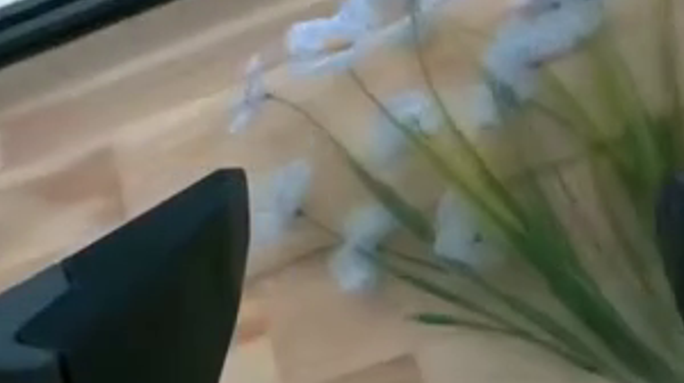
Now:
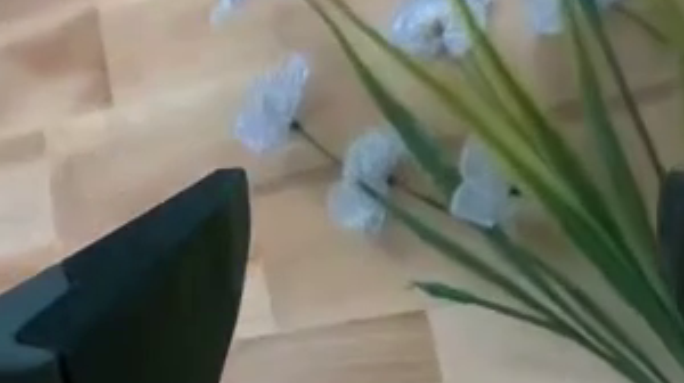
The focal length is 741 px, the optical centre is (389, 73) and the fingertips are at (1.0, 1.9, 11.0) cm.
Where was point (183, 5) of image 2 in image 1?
[194, 133]
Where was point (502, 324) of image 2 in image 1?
[485, 351]
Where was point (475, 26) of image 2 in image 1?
[444, 111]
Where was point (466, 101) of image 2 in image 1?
[444, 161]
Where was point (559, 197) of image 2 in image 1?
[521, 234]
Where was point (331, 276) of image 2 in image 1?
[332, 336]
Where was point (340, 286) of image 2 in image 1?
[340, 342]
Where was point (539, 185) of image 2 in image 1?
[503, 225]
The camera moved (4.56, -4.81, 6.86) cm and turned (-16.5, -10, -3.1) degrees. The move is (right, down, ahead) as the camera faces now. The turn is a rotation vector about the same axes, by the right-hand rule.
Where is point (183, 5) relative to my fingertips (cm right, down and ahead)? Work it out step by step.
Match in image 1: (194, 133)
Lens distortion: small
With the camera's turn undone = (194, 133) rotated by (16.5, 10, 3.1) degrees = (329, -89)
Disparity in x = 329 - 183 = 146 px
Pixels from centre = 329 - 389 = -60 px
Depth = (focal length * move right - pixels from centre * move ahead) / disparity = (741 * 4.56 - (-60) * 6.86) / 146 = (3378.96 - (-411.6)) / 146 = 3790.56 / 146 = 26.0 cm
Right of the camera = (x - centre x) * depth / focal length = (183 - 389) * 26.0 / 741 = -7.2 cm
Down from the camera = (y - centre y) * depth / focal length = (5 - 73) * 26.0 / 741 = -2.4 cm
From the fingertips = (right, down, depth) - fingertips = (-7.2, -2.4, 26.0) - (1.0, 1.9, 11.0) = (-8.2, -4.3, 15.0) cm
Would the fingertips close on that exact spot? no
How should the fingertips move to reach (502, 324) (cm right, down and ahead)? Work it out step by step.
Match in image 1: (485, 351)
Lens distortion: small
With the camera's turn undone = (485, 351) rotated by (16.5, 10, 3.1) degrees = (602, 139)
Disparity in y = 139 - 324 = -185 px
Pixels from centre = 139 - 73 = 66 px
Depth = (focal length * move down - pixels from centre * move ahead) / disparity = (741 * (-4.81) - 66 * 6.86) / (-185) = (-3564.21 - 452.76) / (-185) = -4016.97 / (-185) = 21.7 cm
Right of the camera = (x - centre x) * depth / focal length = (502 - 389) * 21.7 / 741 = 3.3 cm
Down from the camera = (y - centre y) * depth / focal length = (324 - 73) * 21.7 / 741 = 7.4 cm
From the fingertips = (right, down, depth) - fingertips = (3.3, 7.4, 21.7) - (1.0, 1.9, 11.0) = (2.3, 5.5, 10.7) cm
Would the fingertips close on that exact spot? no
